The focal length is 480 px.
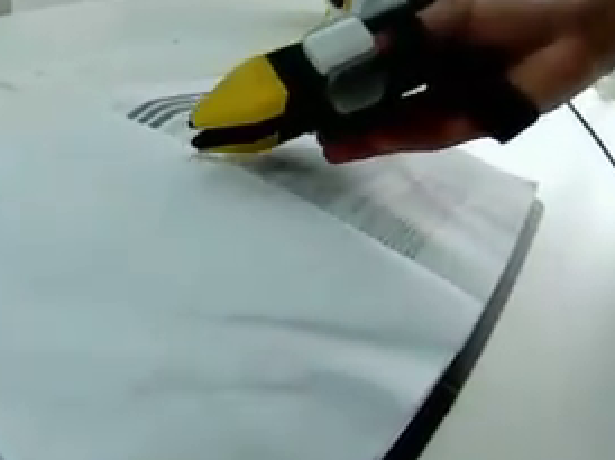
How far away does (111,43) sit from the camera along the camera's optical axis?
1.804 feet

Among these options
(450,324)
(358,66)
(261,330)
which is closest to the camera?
(261,330)

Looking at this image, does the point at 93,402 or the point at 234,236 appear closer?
the point at 93,402

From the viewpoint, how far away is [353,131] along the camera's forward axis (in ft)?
0.84

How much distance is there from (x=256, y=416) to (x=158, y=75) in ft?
1.26

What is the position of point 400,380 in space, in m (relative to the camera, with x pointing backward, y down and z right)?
(-0.166, 0.053, 0.036)

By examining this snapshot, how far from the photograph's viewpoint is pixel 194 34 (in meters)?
0.63

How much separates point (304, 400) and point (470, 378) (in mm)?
77

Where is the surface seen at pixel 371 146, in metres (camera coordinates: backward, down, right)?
(-0.262, -0.047, 0.037)

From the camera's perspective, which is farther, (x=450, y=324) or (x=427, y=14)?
(x=427, y=14)

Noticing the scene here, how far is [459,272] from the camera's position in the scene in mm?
228

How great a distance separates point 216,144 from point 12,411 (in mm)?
177

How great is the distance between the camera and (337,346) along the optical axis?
6.78 inches

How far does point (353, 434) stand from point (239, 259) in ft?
0.30

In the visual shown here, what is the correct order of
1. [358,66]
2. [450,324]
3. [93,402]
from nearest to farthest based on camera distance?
1. [93,402]
2. [450,324]
3. [358,66]

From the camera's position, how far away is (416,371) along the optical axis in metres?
0.17

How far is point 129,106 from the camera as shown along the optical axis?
1.071ft

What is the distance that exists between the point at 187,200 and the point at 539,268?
21.4 centimetres

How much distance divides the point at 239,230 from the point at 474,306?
4.59 inches

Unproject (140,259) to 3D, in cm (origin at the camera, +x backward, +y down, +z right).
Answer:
(-19.2, 1.2, -7.1)

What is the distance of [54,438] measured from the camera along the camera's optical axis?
11.6 cm

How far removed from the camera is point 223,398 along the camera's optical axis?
144 millimetres

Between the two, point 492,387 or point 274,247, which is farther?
point 274,247
